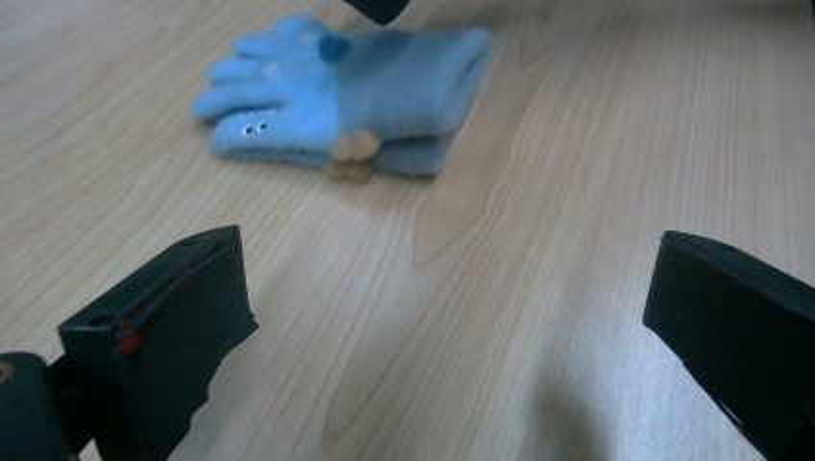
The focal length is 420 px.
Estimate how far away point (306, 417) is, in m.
0.116
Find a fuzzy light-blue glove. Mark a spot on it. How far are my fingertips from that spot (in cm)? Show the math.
Where the fingertips would meet: pixel (443, 258), depth: about 11.4 cm
Fuzzy light-blue glove: pixel (323, 98), depth: about 17.1 cm
Forward = object depth - fingertip depth = 17.1 - 11.4 = 5.7 cm
Right of the fingertips: about -4.4 cm
Down from the fingertips: about -6.2 cm
Straight-line distance = sqrt(forward^2 + right^2 + down^2) = sqrt(5.7^2 + (-4.4)^2 + (-6.2)^2) = 9.5 cm
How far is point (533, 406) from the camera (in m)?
0.114
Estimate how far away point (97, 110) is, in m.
0.214
